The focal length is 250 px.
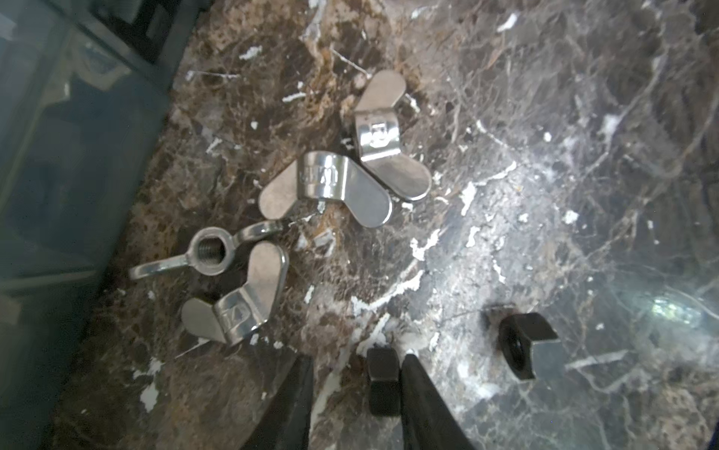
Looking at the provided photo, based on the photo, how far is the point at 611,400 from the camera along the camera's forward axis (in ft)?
0.34

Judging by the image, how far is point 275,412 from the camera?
66 millimetres

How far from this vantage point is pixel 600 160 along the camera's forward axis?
0.11 meters

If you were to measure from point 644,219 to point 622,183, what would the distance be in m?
0.02

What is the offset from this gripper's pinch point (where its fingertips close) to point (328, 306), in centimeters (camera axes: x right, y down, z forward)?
(-1.1, -1.8, 1.4)

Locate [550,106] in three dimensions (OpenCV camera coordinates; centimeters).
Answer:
(8.3, -4.7, 10.8)

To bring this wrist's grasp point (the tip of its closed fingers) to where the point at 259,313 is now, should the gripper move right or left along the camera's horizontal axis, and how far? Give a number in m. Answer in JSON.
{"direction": "left", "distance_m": 0.035}

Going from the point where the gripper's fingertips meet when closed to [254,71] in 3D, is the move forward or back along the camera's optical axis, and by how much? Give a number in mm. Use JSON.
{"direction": "forward", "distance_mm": 18}

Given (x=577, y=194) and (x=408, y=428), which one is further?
(x=577, y=194)

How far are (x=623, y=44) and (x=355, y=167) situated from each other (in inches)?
5.00

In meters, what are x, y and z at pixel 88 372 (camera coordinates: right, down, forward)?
(-0.117, 0.060, 0.110)

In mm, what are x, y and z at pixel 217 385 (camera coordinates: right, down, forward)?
(-60, 65, 108)

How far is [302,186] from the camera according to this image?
0.10 m

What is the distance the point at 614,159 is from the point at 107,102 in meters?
0.19

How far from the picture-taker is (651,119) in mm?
107

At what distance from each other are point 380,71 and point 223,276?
106mm

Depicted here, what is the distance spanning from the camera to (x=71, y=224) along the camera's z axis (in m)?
0.09

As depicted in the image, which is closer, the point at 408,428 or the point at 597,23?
the point at 408,428

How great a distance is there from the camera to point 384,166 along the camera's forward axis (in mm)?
94

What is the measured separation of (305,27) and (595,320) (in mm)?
171

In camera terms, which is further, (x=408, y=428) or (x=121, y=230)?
(x=121, y=230)

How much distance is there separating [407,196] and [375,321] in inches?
2.03

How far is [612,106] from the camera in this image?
10.7cm

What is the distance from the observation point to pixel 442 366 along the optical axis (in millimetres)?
106

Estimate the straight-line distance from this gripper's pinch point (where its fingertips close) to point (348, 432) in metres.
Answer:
0.03
